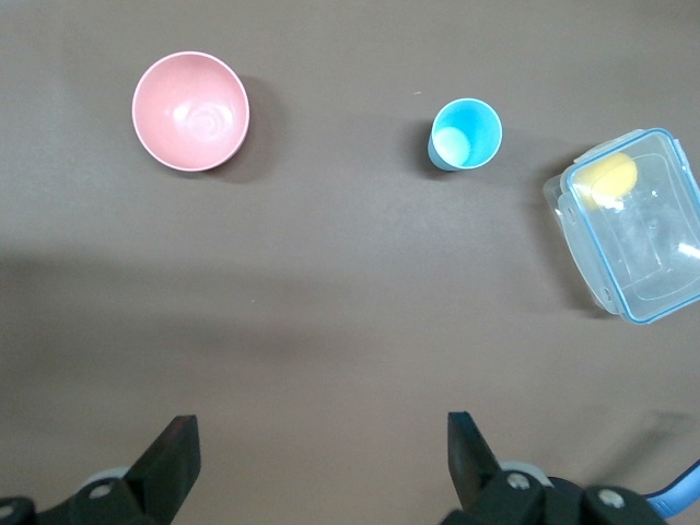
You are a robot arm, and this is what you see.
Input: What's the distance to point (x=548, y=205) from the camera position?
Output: Roughly 0.55 meters from the viewpoint.
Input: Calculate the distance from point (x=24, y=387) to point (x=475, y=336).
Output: I'd say 0.60 meters.
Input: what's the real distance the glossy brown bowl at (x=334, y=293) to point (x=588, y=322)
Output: There isn't a glossy brown bowl in this view.
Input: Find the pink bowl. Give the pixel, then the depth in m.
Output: (x=190, y=111), 0.52 meters
